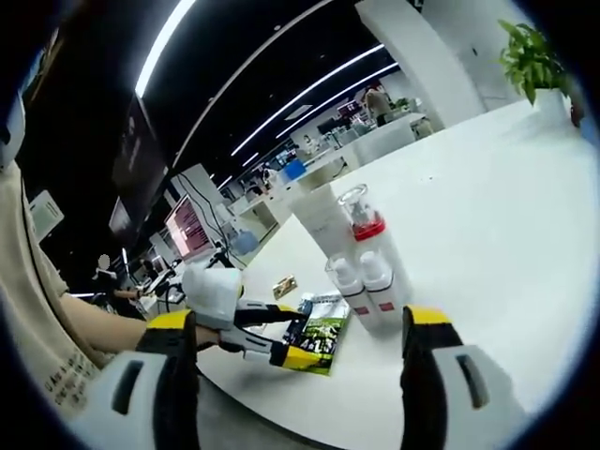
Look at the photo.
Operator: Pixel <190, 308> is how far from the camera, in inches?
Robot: about 7.7 inches
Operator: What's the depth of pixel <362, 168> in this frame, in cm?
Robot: about 104.1 centimetres
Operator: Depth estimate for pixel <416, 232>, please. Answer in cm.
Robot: about 32.8 centimetres
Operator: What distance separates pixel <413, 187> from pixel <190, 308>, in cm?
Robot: about 57.0 centimetres
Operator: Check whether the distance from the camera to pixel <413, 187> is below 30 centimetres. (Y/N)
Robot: N
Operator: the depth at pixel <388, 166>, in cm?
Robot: about 78.1 centimetres
